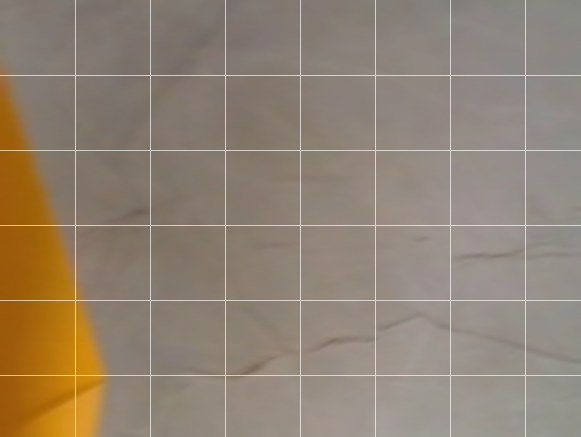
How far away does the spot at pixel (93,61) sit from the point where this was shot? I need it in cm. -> Maybe 25.4 cm.
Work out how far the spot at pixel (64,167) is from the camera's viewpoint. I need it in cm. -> About 25.7 cm.
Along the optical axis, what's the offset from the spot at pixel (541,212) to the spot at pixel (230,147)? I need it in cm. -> The gap is 3.5 cm.
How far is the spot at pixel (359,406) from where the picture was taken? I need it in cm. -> It's about 21.5 cm away.
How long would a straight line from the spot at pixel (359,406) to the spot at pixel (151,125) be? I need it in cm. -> About 9.4 cm apart.
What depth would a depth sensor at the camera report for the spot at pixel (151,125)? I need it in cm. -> Estimated at 24.4 cm.
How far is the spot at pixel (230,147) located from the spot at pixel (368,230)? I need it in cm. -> Around 4.4 cm.
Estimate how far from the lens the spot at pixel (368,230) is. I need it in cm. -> Maybe 21.5 cm.
